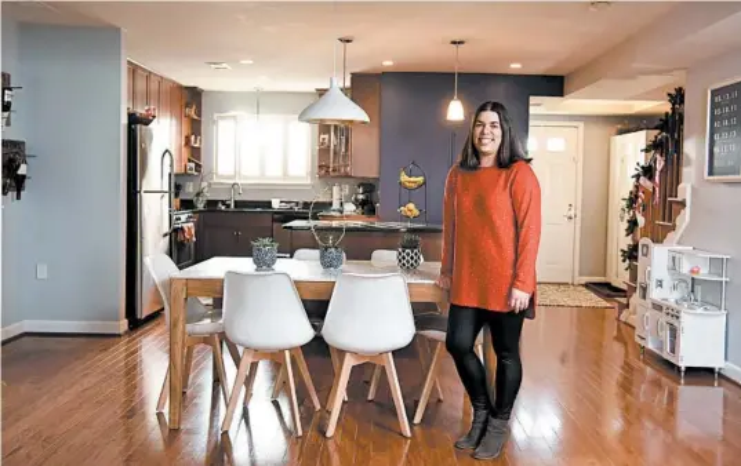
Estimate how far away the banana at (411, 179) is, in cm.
610.5
